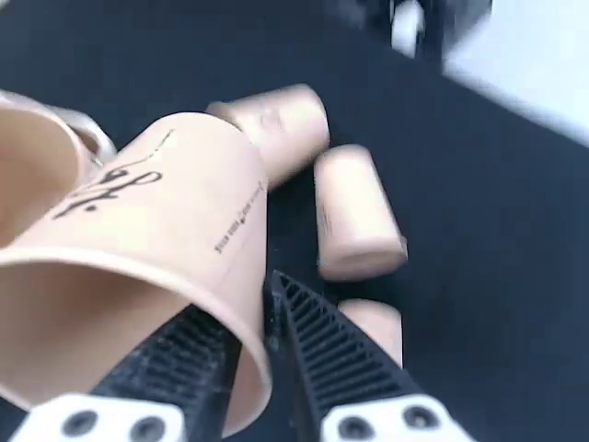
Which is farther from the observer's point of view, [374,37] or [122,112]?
[374,37]

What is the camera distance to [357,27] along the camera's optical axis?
460 millimetres

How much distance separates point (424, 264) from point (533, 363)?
13.2cm

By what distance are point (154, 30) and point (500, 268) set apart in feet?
1.313

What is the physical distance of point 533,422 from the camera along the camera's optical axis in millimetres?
369

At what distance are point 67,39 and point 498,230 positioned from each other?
443 millimetres

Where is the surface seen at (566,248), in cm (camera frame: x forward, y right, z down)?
(44.0, 29.1, 3.5)

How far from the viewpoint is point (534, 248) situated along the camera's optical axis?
0.429m

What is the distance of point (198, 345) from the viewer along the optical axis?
9.6 cm

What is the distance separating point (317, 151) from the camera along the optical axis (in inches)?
14.72

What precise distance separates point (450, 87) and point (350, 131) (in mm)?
143

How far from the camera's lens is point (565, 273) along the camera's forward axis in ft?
1.401

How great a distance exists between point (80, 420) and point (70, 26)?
1.274ft

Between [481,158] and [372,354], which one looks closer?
[372,354]

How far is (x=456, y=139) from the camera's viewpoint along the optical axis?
17.75 inches

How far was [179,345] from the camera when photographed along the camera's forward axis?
0.095 m

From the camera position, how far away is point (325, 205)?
1.074ft

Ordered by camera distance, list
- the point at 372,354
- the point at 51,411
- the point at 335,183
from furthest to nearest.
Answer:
1. the point at 335,183
2. the point at 372,354
3. the point at 51,411

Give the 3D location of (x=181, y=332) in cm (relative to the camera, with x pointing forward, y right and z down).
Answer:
(9.8, -2.5, 2.8)

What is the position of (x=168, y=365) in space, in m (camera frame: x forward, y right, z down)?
(0.090, -0.026, 0.032)

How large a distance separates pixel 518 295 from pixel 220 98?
34.0cm

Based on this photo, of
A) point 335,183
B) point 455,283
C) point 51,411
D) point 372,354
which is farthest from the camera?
point 455,283

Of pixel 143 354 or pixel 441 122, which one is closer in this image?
pixel 143 354
